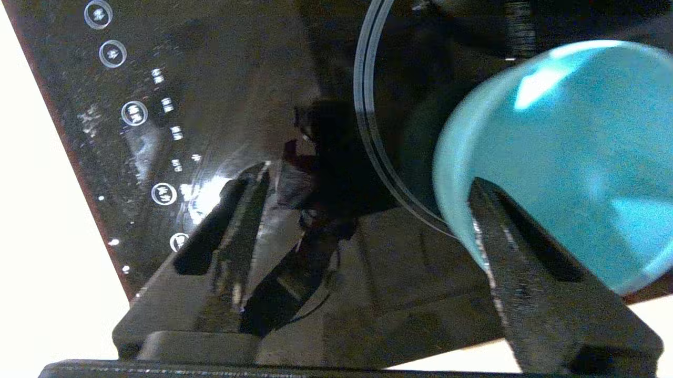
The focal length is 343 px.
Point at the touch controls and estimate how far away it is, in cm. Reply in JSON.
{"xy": [133, 113], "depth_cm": 18.3}
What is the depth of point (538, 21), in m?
0.18
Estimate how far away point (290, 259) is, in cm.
20.5
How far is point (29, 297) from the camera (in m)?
0.21
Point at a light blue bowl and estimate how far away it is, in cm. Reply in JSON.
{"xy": [558, 158], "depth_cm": 18.7}
